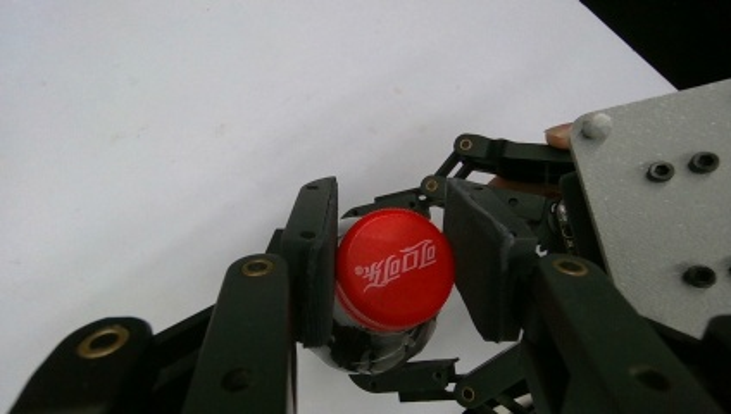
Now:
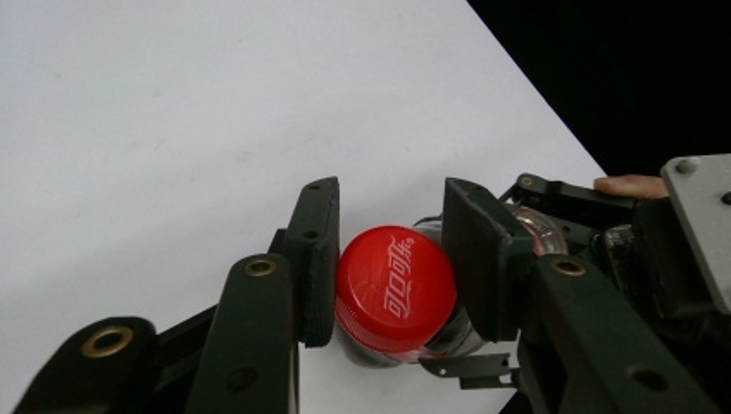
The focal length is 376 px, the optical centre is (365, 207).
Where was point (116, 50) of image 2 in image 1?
[90, 48]
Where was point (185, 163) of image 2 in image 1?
[165, 146]
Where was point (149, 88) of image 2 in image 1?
[124, 79]
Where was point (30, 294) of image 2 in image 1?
[49, 281]
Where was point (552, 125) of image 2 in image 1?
[586, 28]
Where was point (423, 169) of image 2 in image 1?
[416, 111]
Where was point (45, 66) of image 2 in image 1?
[32, 77]
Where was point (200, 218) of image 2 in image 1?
[184, 196]
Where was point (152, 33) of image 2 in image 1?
[121, 23]
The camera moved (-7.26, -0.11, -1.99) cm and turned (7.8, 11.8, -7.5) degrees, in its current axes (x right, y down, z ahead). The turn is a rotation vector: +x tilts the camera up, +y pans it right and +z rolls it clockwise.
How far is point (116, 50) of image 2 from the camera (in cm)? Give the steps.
In image 1: (90, 48)
Lens distortion: small
Without the rotation = (90, 48) rotated by (-7.8, -11.8, 7.5) degrees = (-4, 38)
Parallax in x = -4 - 116 = -120 px
Pixels from centre = -4 - 365 = -369 px
Depth = (focal length * move right - pixels from centre * move ahead) / parallax = (376 * (-7.26) - (-369) * (-1.99)) / (-120) = (-2729.76 - 734.31) / (-120) = -3464.07 / (-120) = 28.9 cm
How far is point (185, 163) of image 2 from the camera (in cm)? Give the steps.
In image 1: (165, 146)
Lens distortion: small
Without the rotation = (165, 146) rotated by (-7.8, -11.8, 7.5) degrees = (65, 159)
Parallax in x = 65 - 185 = -120 px
Pixels from centre = 65 - 365 = -300 px
Depth = (focal length * move right - pixels from centre * move ahead) / parallax = (376 * (-7.26) - (-300) * (-1.99)) / (-120) = (-2729.76 - 597) / (-120) = -3326.76 / (-120) = 27.7 cm
